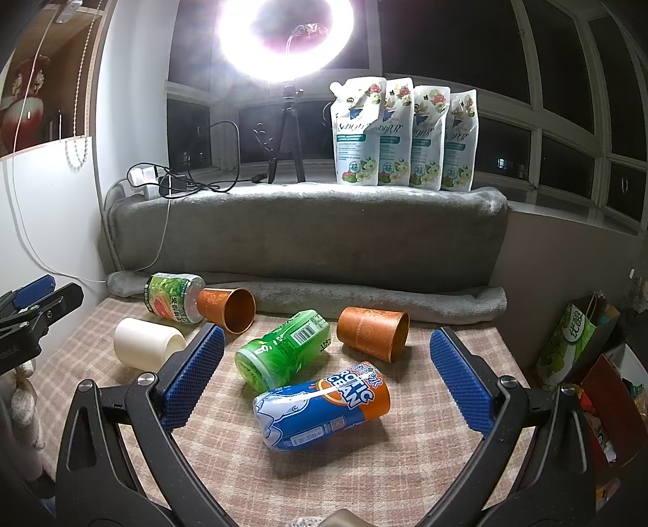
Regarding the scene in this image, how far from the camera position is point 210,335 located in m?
0.10

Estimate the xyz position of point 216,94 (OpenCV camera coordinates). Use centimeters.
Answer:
(-52.4, -77.4, 92.7)

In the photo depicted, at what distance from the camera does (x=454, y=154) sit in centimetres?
42.9

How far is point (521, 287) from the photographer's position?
389mm

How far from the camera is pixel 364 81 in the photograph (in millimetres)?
391

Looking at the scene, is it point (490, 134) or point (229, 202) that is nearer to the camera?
point (229, 202)

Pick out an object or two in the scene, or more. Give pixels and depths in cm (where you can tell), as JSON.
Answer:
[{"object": "grey blanket-covered ledge", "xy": [307, 235], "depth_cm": 40.2}, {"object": "green cup", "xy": [283, 350], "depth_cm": 26.9}, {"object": "ring light tripod", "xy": [289, 111]}]

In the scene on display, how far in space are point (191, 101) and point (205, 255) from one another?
788mm

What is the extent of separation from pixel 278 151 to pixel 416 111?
11.30 inches

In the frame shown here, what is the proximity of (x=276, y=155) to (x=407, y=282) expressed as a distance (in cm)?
33.3

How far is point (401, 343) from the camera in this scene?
13.10 inches

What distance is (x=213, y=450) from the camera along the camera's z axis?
18.6 cm

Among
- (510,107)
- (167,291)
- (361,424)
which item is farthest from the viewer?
(510,107)

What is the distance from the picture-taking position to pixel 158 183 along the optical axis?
17.18 inches

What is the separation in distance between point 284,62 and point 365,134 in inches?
8.61

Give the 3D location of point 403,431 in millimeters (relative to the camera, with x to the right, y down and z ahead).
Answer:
(84, 190, 213)

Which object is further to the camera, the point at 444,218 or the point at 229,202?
the point at 229,202

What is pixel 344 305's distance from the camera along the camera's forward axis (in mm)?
392
